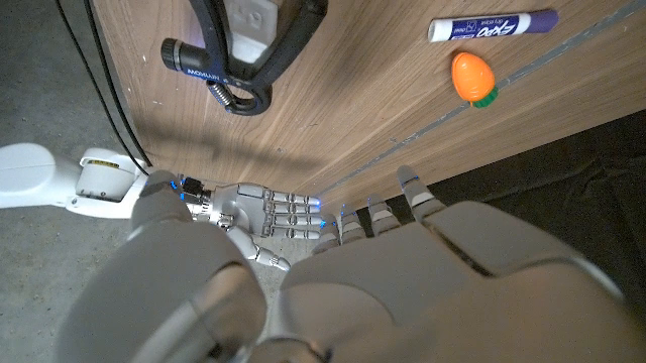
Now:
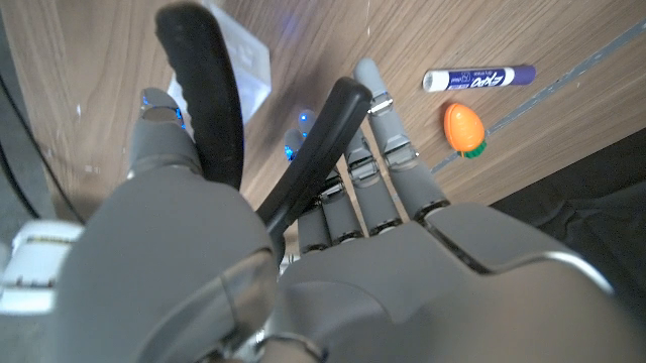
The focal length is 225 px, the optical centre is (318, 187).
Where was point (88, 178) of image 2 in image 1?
[155, 108]
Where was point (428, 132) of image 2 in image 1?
[439, 79]
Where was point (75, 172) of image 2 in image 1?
[146, 103]
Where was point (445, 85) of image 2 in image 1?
[448, 35]
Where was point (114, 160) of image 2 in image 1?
[171, 96]
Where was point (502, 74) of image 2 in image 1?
[514, 22]
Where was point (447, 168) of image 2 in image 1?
[463, 115]
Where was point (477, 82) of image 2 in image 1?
[484, 32]
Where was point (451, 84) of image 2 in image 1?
[454, 34]
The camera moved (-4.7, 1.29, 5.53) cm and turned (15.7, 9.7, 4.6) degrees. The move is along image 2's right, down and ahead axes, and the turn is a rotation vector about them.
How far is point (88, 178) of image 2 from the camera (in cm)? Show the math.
Same point in image 1: (155, 108)
Lens distortion: small
Corrected for the turn = (155, 108) rotated by (-15.7, -9.7, -4.6) degrees = (95, 182)
Parallax in x = 95 - 88 = 7 px, too small to triangulate
Depth ≈ 27.2 cm
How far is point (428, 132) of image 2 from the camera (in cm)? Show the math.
Same point in image 1: (439, 79)
Lens distortion: small, but non-square pixels can throw off triangulation
Depth ≈ 30.2 cm
